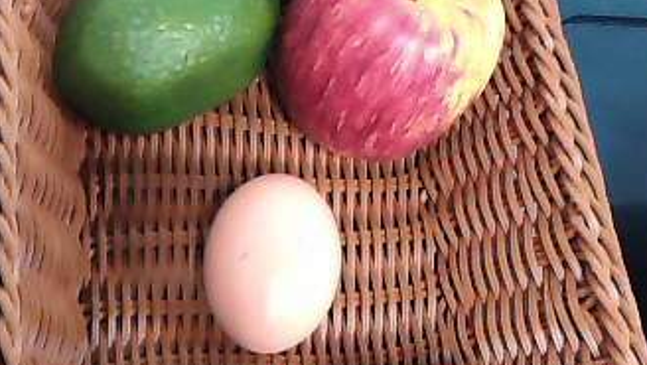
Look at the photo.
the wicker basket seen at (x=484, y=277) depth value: 0.312 metres
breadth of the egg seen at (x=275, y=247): 0.043 metres
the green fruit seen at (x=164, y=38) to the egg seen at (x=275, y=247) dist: 0.073 metres
